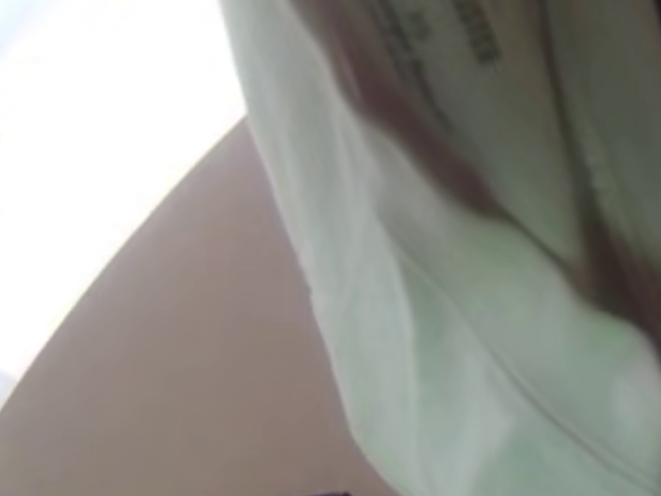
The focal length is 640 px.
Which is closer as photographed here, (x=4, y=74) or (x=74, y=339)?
(x=74, y=339)

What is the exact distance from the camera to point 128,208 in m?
0.743

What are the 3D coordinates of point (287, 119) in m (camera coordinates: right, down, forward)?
(-0.009, -0.024, 0.118)

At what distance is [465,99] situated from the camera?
0.321ft

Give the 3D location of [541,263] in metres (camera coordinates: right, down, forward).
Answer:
(0.034, 0.002, 0.100)

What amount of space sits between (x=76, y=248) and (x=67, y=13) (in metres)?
0.269

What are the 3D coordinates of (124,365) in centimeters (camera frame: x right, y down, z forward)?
(-14.8, 7.6, 43.3)

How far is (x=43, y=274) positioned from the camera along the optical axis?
0.712 metres

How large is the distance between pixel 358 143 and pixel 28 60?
628mm

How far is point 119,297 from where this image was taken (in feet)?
1.556

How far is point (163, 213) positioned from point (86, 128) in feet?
0.815

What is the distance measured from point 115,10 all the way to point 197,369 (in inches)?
17.09

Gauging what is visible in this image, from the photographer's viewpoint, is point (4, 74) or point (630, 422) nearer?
point (630, 422)

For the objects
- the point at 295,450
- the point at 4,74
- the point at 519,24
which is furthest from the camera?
the point at 4,74

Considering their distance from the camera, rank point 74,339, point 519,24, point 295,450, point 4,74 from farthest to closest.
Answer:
1. point 4,74
2. point 74,339
3. point 295,450
4. point 519,24

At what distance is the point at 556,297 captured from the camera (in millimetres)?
101

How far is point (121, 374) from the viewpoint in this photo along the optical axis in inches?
16.92

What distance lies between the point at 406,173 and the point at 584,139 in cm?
2.9

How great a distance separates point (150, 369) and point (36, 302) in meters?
0.385

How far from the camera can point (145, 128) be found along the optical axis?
0.712 meters

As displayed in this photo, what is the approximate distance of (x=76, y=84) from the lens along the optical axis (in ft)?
2.119

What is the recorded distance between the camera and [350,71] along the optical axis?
3.90 inches
